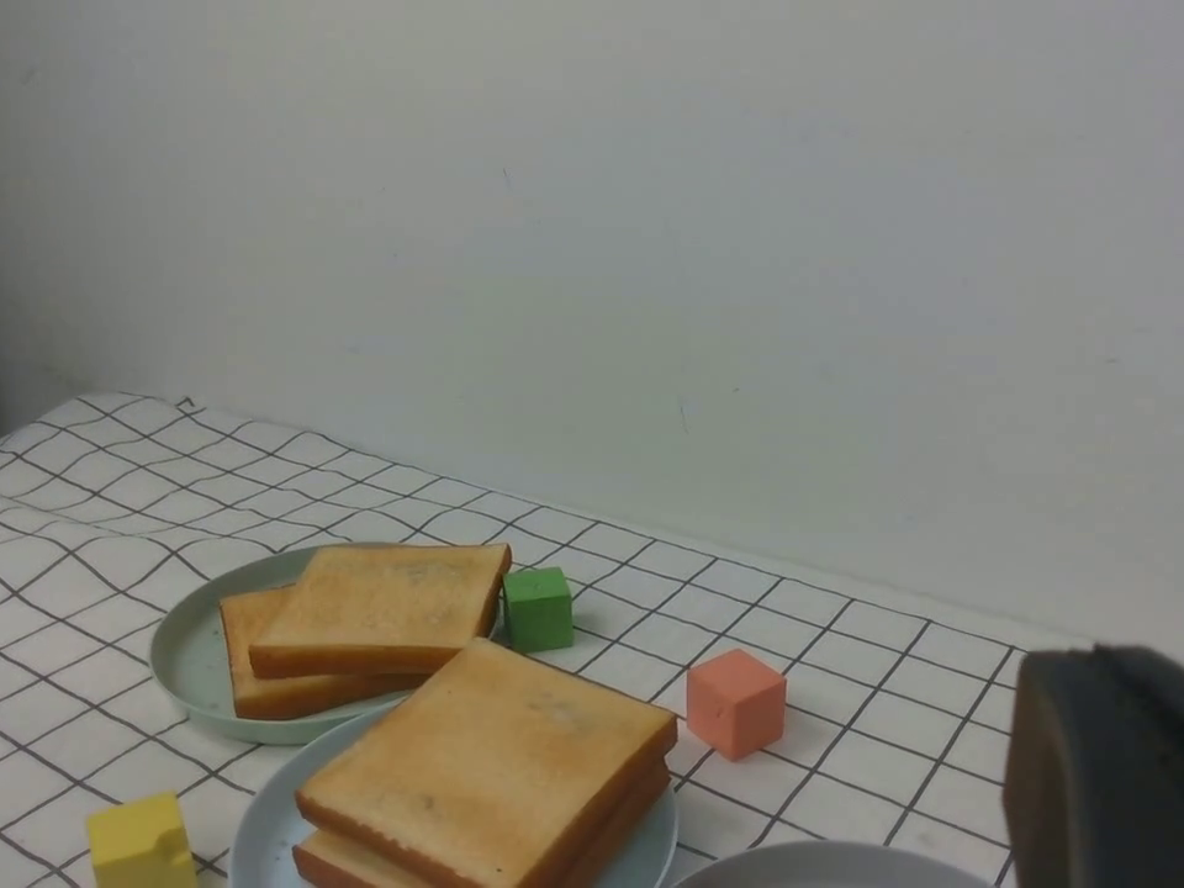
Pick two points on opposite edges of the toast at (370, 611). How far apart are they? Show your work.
Real size ≈ 11.6 cm
Endpoints: (280, 612), (494, 610)
Size in the image = √((494 − 280)² + (612 − 610)²) = 214 px
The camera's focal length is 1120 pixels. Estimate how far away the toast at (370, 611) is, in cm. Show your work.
Distance from the camera = focal length × real size / size in the image = 1120 × 11.6 / 214 = 60.7 cm
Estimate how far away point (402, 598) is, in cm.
61.7
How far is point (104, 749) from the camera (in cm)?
56.0
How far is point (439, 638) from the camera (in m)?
0.577
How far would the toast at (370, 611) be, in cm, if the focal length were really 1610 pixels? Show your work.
Distance from the camera = focal length × real size / size in the image = 1610 × 11.6 / 214 = 87.3 cm
